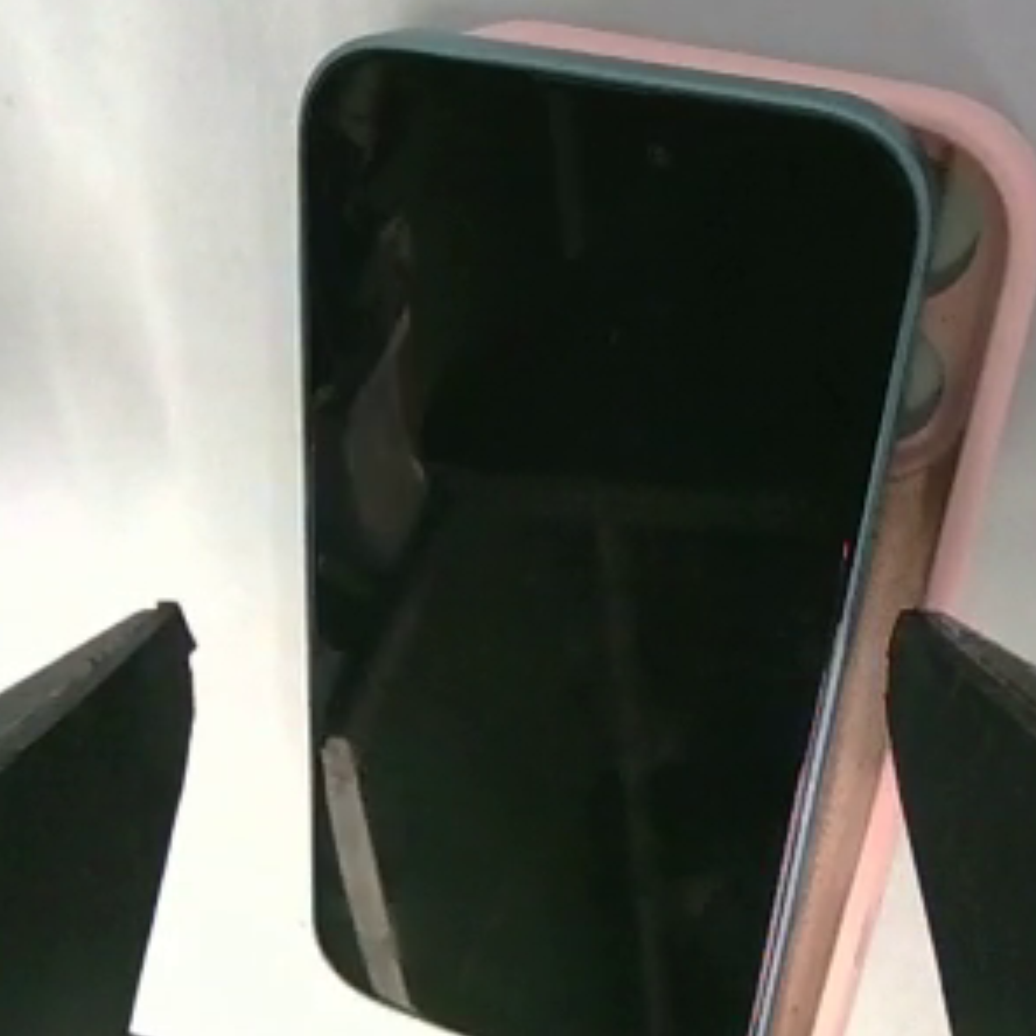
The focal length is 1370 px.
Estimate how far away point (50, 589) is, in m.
0.241
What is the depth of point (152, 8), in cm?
18.5
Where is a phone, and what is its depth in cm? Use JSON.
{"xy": [617, 376], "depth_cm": 15.4}
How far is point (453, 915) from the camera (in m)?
0.202
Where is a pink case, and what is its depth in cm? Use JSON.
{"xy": [981, 316], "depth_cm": 14.9}
